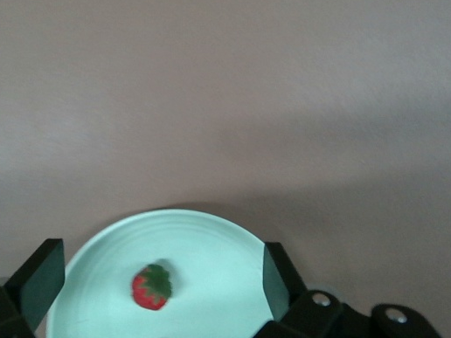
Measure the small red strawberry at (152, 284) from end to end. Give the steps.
Real span ~ 3.2 cm
Endpoints: (152, 264), (152, 309)
Span in pixels = 309 - 264 = 45 px
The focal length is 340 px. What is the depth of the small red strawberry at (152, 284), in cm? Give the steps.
Distance from the camera = focal length * real span / span in pixels = 340 * 3.2 / 45 = 24.2 cm
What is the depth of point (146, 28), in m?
0.281
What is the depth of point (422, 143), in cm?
27.1
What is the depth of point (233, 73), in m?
0.278
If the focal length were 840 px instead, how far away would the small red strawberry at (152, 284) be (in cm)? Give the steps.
Distance from the camera = focal length * real span / span in pixels = 840 * 3.2 / 45 = 59.7 cm
